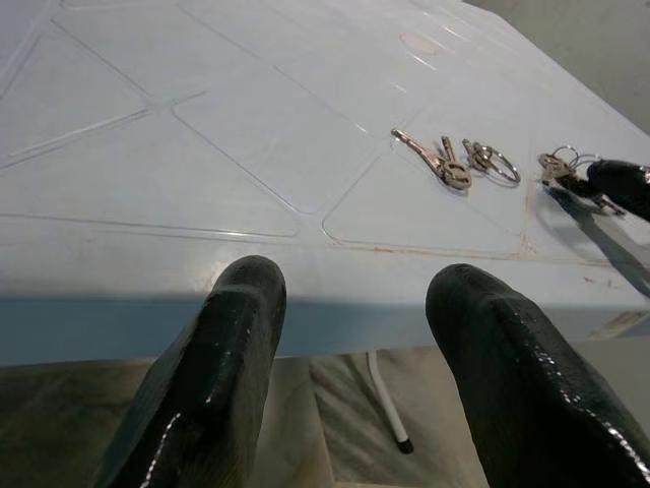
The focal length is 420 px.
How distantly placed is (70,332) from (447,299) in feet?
0.407

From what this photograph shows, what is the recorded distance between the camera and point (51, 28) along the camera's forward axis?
0.817 feet

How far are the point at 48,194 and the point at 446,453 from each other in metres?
0.983

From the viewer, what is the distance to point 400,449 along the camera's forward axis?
0.896 metres

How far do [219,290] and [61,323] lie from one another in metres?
0.087

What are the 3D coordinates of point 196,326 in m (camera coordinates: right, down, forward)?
(-0.023, 0.014, 0.070)

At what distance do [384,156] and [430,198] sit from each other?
4.4 centimetres

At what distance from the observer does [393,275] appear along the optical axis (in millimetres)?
195

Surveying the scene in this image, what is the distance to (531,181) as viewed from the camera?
32.3 centimetres

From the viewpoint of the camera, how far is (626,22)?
2.801 ft

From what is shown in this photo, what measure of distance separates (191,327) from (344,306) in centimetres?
10.8

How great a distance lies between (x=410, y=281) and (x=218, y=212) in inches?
3.70

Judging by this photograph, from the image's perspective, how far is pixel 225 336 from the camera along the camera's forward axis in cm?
6.6

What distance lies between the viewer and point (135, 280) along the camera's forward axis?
14.5 cm

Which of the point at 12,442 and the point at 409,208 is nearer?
the point at 409,208

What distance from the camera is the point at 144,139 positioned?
0.665 feet

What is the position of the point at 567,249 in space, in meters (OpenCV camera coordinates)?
(0.155, 0.004, 0.270)

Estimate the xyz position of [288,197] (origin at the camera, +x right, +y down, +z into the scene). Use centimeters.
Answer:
(-2.1, -2.3, 21.0)

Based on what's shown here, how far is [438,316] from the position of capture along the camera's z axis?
100mm

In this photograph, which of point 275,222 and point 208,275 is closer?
point 208,275

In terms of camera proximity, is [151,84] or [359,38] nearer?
[151,84]

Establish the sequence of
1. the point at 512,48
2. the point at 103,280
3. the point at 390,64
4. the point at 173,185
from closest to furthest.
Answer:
the point at 103,280 → the point at 173,185 → the point at 390,64 → the point at 512,48

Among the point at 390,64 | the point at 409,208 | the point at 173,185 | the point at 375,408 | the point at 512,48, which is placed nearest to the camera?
the point at 173,185
